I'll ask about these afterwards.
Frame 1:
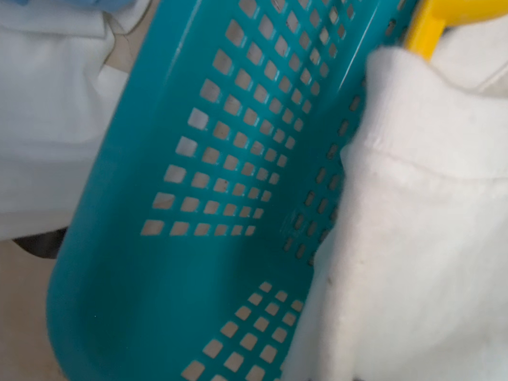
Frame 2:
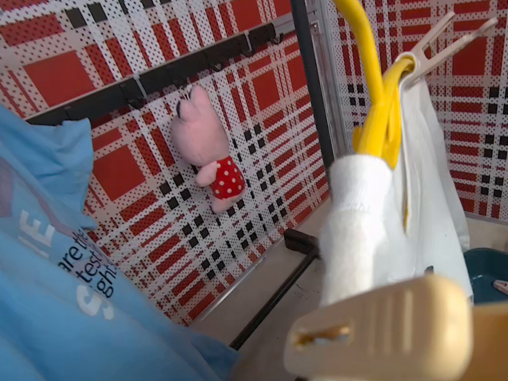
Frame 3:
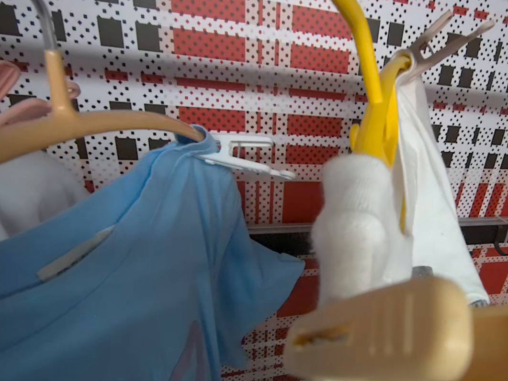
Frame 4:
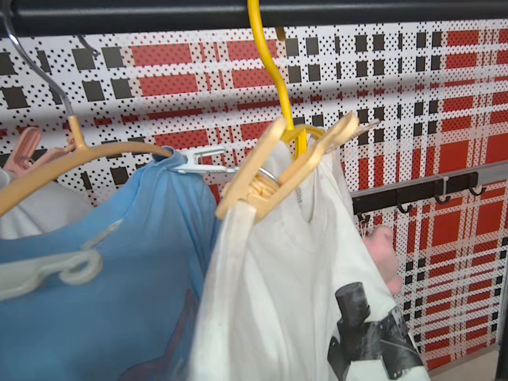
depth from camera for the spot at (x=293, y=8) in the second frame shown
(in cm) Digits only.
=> 48.2
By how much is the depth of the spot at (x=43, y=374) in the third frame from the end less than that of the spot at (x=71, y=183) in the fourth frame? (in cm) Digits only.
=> 25.6
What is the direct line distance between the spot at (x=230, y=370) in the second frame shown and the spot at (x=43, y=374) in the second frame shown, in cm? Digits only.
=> 42.9
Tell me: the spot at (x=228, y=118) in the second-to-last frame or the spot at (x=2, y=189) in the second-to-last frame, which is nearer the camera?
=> spot at (x=2, y=189) in the second-to-last frame
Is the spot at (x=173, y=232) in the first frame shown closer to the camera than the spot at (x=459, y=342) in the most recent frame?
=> Yes
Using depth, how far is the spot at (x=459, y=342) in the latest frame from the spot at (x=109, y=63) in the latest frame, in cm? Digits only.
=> 89.2
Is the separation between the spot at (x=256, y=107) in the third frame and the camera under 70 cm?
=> Yes
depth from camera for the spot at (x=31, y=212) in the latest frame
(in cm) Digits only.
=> 34.7
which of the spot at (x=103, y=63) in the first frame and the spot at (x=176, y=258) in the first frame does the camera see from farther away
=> spot at (x=103, y=63) in the first frame
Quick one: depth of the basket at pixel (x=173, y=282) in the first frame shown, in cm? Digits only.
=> 14.5
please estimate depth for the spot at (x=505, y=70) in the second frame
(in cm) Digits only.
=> 56.8
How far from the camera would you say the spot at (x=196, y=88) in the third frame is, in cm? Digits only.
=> 36.8
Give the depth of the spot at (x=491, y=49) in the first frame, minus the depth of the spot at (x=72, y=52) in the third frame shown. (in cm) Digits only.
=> -27.4
